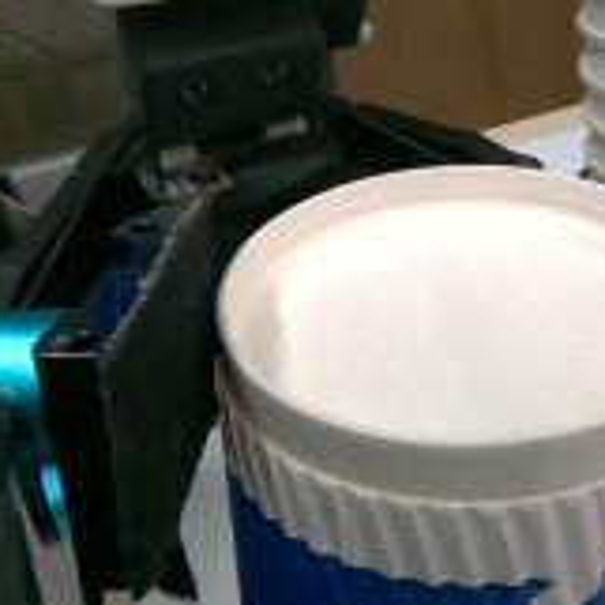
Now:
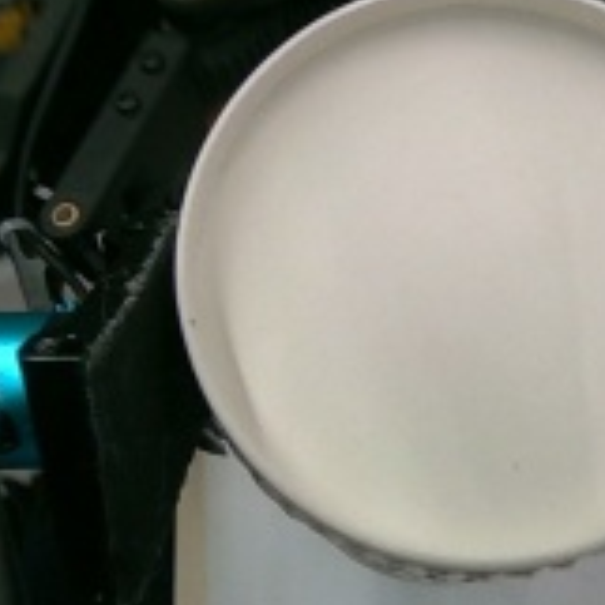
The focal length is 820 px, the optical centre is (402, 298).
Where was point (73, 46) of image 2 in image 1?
moved
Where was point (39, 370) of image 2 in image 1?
on the gripper
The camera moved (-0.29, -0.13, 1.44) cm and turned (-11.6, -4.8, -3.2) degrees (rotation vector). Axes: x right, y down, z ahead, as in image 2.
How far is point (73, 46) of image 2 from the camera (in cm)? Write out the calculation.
Same point in image 1: it moved, so can't triangulate
Estimated depth ≈ 15.9 cm
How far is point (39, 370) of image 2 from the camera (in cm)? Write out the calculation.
Same point in image 1: it moves with the camera, so can't triangulate
Estimated depth ≈ 7.3 cm
